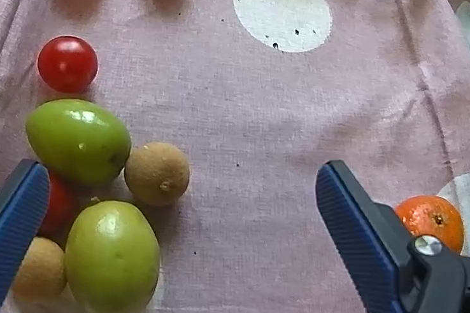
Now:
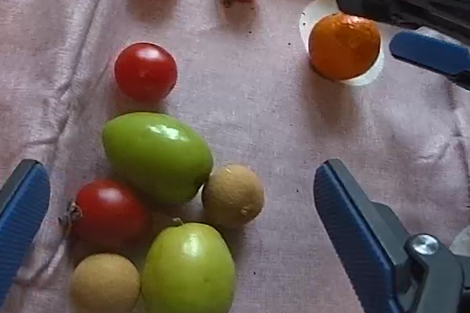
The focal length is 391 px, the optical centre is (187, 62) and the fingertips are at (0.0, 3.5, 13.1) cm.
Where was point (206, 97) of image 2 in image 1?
[135, 82]
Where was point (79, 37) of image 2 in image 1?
out of view
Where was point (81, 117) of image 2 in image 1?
[6, 111]
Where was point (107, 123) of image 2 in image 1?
[30, 114]
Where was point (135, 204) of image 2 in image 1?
[59, 188]
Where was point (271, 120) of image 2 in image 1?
[204, 97]
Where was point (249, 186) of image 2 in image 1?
[170, 161]
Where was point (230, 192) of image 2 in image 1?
[147, 168]
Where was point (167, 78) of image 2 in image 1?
[87, 66]
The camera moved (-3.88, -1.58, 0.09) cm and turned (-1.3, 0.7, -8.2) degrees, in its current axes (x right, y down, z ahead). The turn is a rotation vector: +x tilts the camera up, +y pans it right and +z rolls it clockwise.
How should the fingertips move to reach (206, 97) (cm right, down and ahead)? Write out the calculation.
Match in image 1: (135, 82)
Lens distortion: small
Corrected for the turn = (135, 82) rotated by (1.3, -0.7, 8.2) degrees = (128, 65)
Disparity in x = 128 − 206 = -78 px
Pixels from centre = 128 − 187 = -59 px
Depth = (focal length × move right − pixels from centre × move ahead) ÷ disparity = (391 × (-3.88) − (-59) × 0.09) ÷ (-78) = (-1517.08 − (-5.31)) ÷ (-78) = -1511.77 ÷ (-78) = 19.4 cm
Right of the camera = (x − centre x) × depth ÷ focal length = (206 − 187) × 19.4 ÷ 391 = 0.9 cm
Down from the camera = (y − centre y) × depth ÷ focal length = (97 − 62) × 19.4 ÷ 391 = 1.7 cm
From the fingertips = (right, down, depth) − fingertips = (0.9, 1.7, 19.4) − (0.0, 3.5, 13.1) = (0.9, -1.8, 6.3) cm
Would the fingertips close on that exact spot? no
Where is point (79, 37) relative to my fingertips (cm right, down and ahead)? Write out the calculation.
Match in image 1: out of view, so can't triangulate
Depth by eye ≈ 15.6 cm
Right of the camera = (x − centre x) × depth ÷ focal length = (79 − 187) × 15.6 ÷ 391 = -4.3 cm
Down from the camera = (y − centre y) × depth ÷ focal length = (37 − 62) × 15.6 ÷ 391 = -1.0 cm
From the fingertips = (right, down, depth) − fingertips = (-4.3, -1.0, 15.6) − (0.0, 3.5, 13.1) = (-4.3, -4.5, 2.5) cm
Would the fingertips close on that exact spot? no
